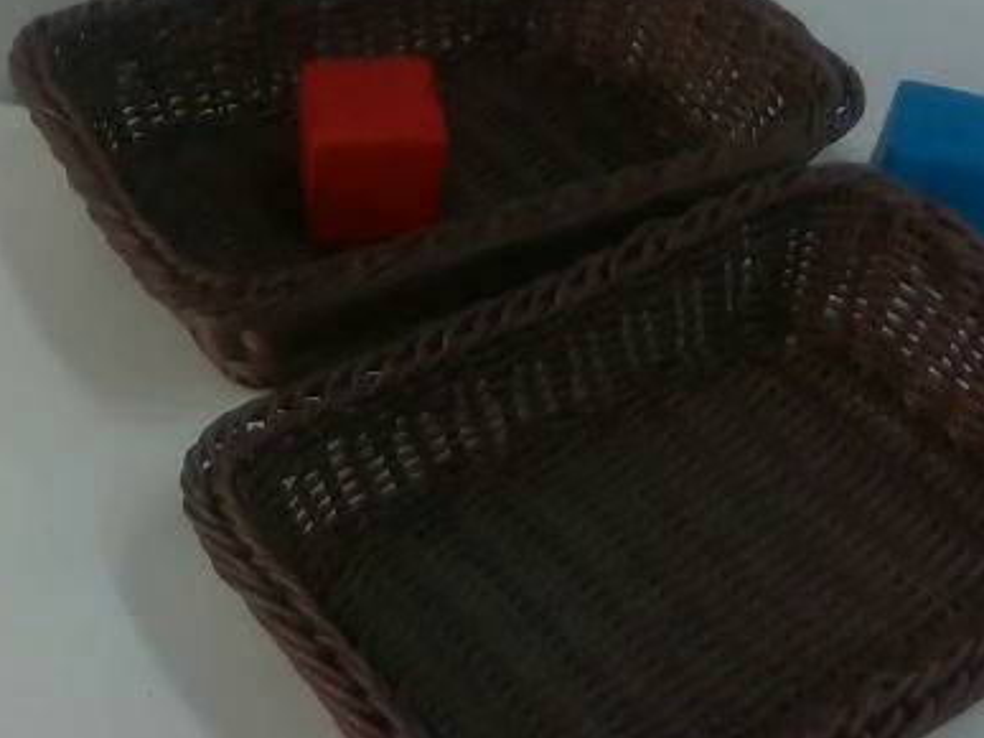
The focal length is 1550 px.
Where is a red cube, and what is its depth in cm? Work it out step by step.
Location: (369, 143)
Edges: (302, 154), (449, 147)
Span in pixels = √((449 - 302)² + (154 - 147)²) = 147 px
True span ≈ 5.4 cm
Distance from the camera = focal length · true span / span in pixels = 1550 · 5.4 / 147 = 56.9 cm
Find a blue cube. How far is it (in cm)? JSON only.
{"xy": [949, 143], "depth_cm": 59.8}
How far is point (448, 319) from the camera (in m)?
0.511
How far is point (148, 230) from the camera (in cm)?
52.6
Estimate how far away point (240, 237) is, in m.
0.612
